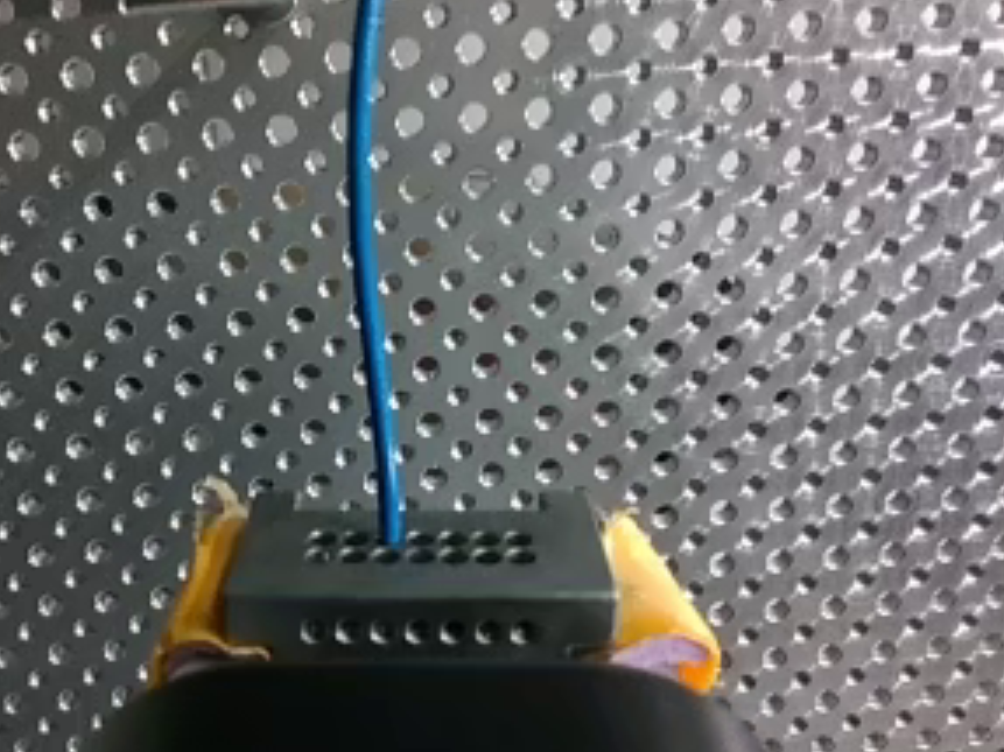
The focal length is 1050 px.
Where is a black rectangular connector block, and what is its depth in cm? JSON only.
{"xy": [495, 589], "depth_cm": 11.7}
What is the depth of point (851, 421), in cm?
36.0
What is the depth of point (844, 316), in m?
0.348
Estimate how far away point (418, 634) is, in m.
0.118
